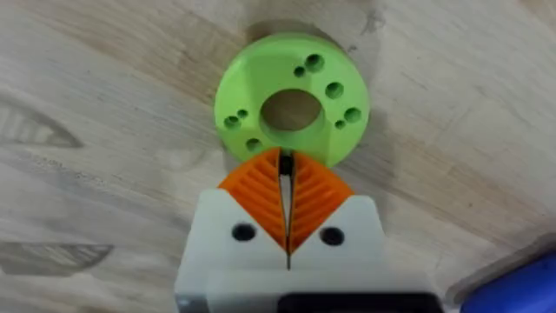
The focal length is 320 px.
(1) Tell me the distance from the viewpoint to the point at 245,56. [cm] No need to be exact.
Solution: 18 centimetres.
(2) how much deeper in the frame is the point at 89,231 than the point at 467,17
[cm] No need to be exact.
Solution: 8 centimetres.
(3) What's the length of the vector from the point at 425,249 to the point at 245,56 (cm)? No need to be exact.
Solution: 22 centimetres.
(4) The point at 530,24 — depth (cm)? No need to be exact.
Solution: 18 centimetres.
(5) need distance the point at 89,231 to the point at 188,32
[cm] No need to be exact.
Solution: 18 centimetres.
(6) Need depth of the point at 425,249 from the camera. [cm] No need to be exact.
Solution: 28 centimetres.
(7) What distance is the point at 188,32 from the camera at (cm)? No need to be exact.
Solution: 17 centimetres.
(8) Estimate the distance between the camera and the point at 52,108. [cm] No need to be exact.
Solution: 19 centimetres.
